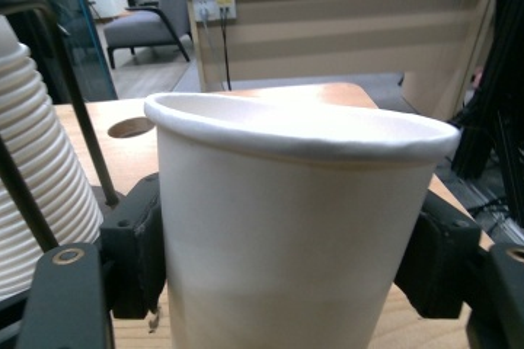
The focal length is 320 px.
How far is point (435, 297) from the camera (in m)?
0.07
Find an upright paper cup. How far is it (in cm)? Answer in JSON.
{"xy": [290, 234], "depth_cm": 5.4}
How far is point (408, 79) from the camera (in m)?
1.91
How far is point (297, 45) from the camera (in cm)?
136.0
